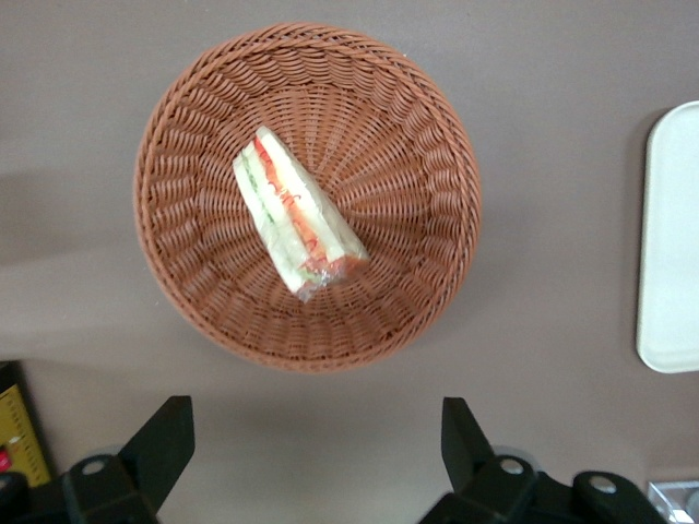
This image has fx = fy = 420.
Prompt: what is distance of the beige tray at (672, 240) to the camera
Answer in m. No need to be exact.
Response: about 0.41m

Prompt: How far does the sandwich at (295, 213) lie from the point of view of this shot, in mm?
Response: about 309mm

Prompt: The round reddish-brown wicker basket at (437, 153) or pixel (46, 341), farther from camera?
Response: pixel (46, 341)

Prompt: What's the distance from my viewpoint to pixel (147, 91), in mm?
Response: about 384mm

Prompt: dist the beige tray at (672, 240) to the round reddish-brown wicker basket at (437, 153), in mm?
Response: about 254mm

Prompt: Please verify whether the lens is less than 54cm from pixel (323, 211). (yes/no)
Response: yes

